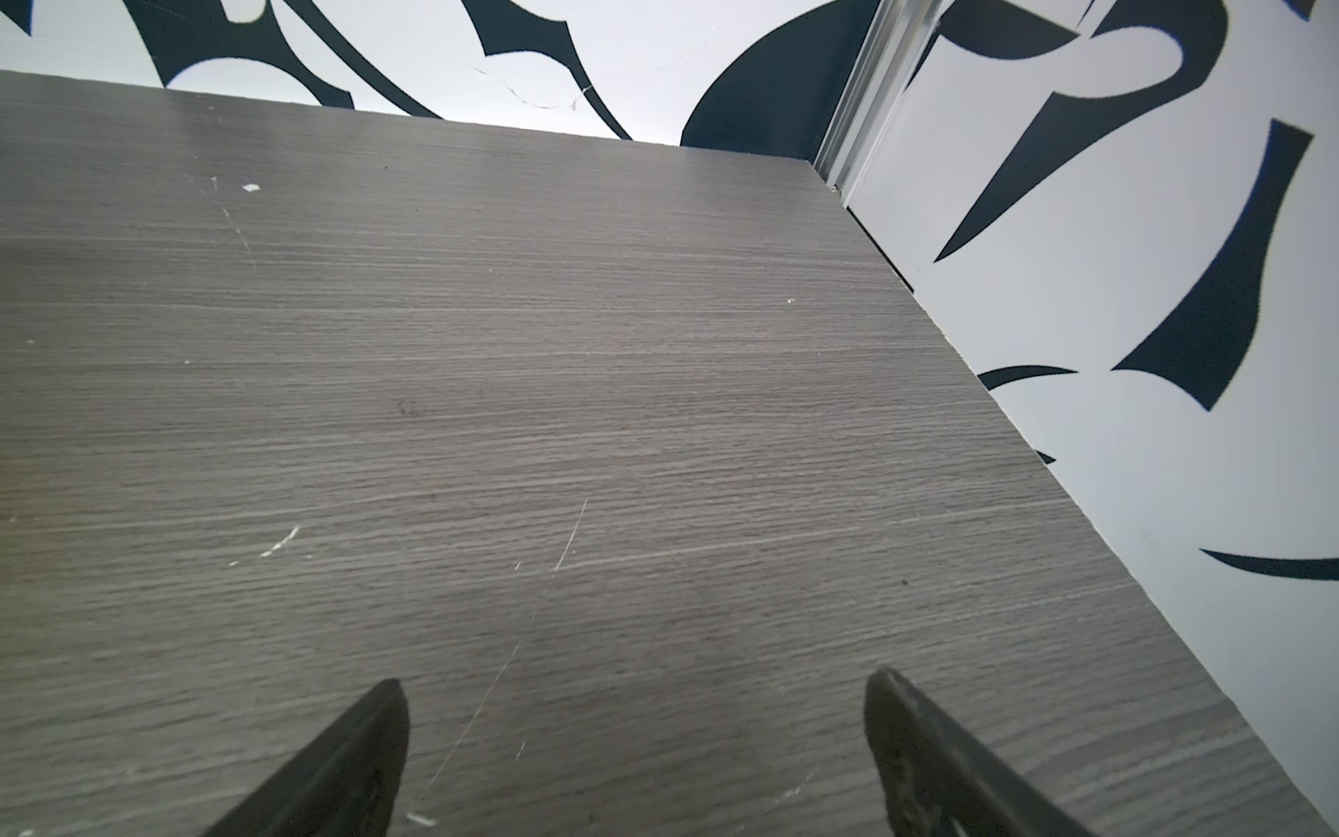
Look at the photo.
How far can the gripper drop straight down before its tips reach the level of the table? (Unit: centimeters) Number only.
5.4

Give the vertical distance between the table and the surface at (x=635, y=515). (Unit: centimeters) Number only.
0.0

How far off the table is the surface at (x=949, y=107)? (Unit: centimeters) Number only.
8.0

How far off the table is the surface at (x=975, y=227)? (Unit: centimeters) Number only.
3.4

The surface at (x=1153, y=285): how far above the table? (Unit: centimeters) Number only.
6.7

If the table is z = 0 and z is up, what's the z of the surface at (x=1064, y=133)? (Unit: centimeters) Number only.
9.9

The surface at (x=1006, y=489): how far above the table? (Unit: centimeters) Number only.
0.0

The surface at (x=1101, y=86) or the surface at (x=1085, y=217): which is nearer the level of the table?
surface at (x=1085, y=217)

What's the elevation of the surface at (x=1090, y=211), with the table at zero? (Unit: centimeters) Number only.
7.7

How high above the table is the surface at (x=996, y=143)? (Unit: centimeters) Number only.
7.8

